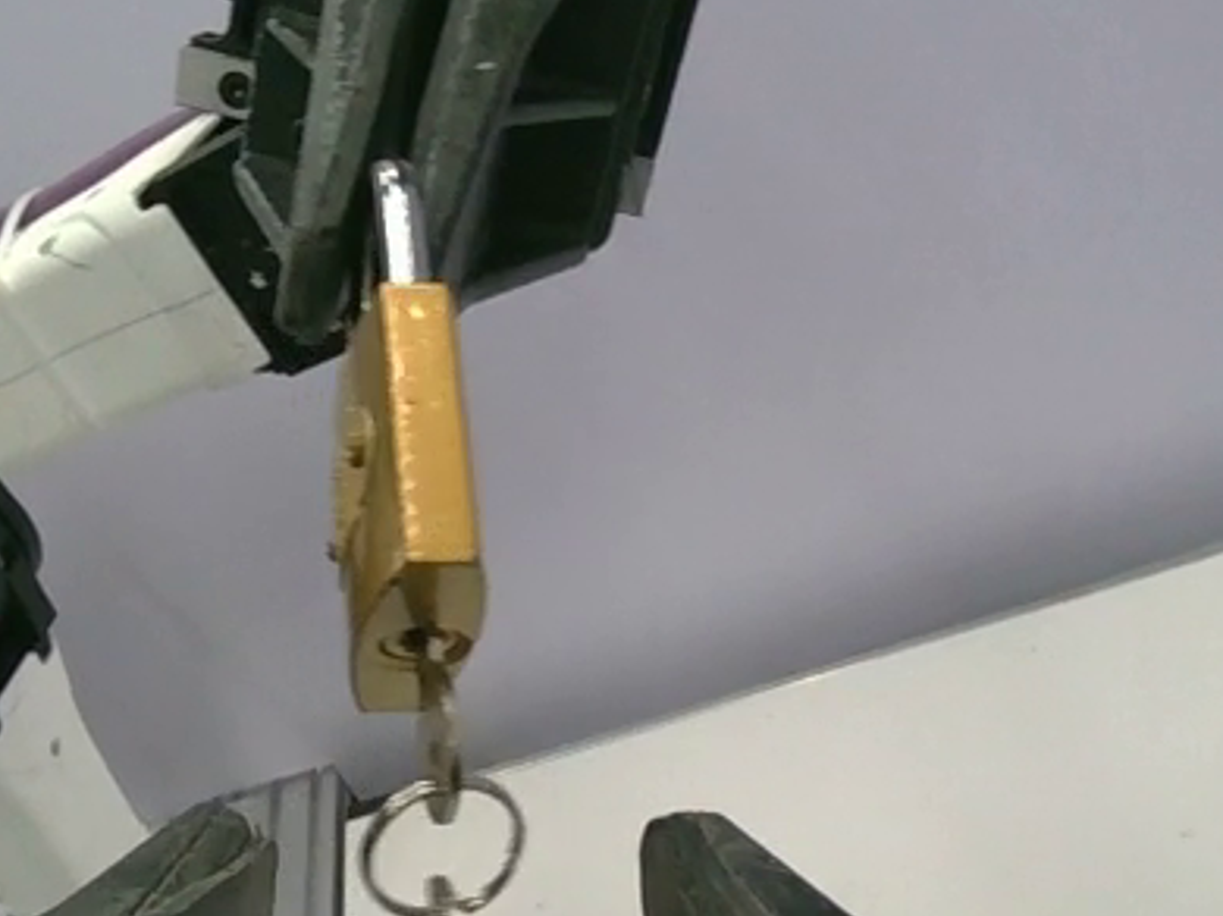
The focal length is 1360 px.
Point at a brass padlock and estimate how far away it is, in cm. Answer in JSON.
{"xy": [406, 553], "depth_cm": 12.4}
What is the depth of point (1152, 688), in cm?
74.6
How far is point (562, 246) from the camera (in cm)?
21.1
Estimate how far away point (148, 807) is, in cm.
94.9
